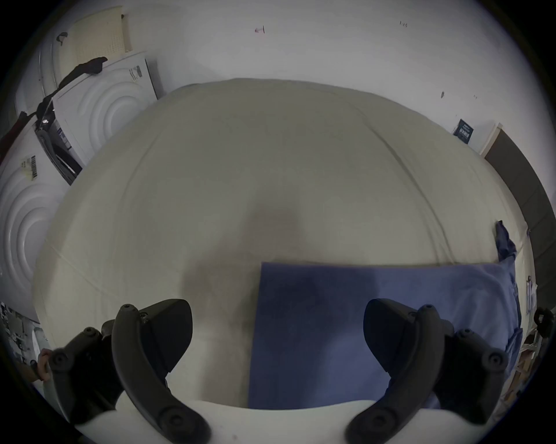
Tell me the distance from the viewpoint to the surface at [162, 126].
The surface at [162, 126] sits about 28.1 cm away.
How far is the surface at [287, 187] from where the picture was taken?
17.4 cm from the camera.
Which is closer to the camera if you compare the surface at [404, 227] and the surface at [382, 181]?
The surface at [404, 227], I think.
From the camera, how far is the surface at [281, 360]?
Around 9.2 cm.
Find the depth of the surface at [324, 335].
Depth: 10.1 cm.
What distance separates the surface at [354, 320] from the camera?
Looks like 10.6 cm.
